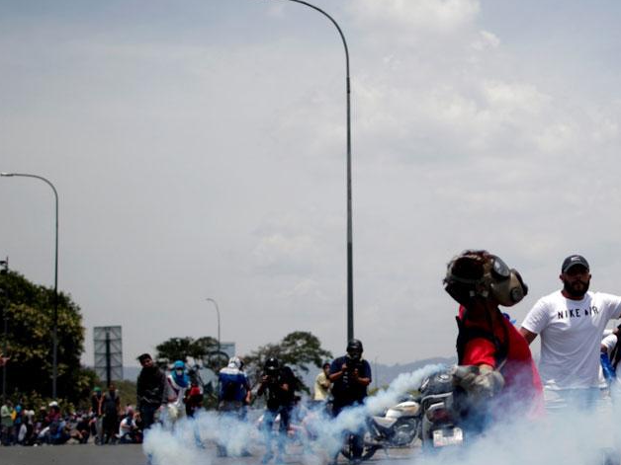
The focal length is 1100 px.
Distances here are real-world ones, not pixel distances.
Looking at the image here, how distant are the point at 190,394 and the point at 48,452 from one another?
7.21 meters

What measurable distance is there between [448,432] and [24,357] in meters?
62.5

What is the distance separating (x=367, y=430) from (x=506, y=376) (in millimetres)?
12286

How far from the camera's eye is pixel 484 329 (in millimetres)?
5256

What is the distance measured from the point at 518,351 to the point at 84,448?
2512 centimetres

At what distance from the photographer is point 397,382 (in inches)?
737

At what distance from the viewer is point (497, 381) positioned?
5.04 metres

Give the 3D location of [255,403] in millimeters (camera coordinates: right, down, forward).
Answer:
(-893, 2877, 18711)

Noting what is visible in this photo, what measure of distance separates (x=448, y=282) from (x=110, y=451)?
2156 centimetres

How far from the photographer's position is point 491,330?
527cm

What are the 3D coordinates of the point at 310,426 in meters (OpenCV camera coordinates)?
(0.01, 3.05, 17.38)

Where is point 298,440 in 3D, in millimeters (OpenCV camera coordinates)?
(-184, 3410, 18089)

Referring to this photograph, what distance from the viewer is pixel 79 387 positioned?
262 ft

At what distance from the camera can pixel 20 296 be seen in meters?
78.0

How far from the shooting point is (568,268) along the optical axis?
732 cm

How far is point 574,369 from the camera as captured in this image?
7.39 meters

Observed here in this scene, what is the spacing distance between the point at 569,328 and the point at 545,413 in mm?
2008

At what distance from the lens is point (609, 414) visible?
790 cm
